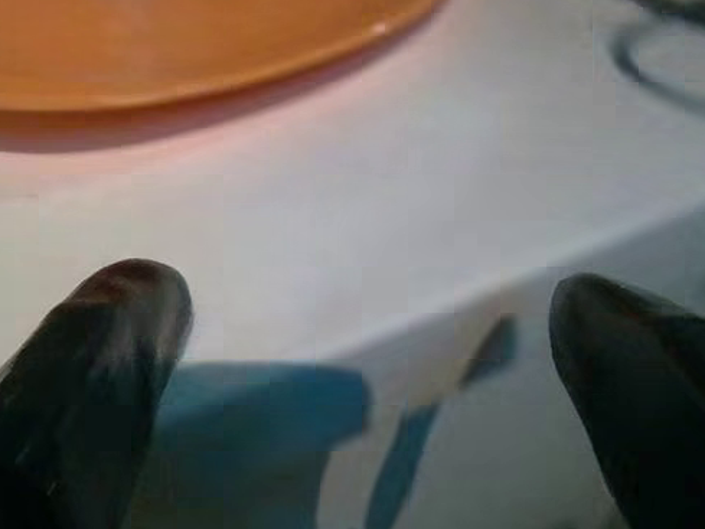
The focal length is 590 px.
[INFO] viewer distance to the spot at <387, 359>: 11.3 centimetres.
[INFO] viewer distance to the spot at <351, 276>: 12.1 centimetres.
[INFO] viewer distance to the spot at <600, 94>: 17.3 centimetres.
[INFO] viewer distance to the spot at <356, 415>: 11.5 centimetres.
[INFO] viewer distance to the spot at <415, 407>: 12.1 centimetres.
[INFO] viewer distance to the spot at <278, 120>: 16.3 centimetres.
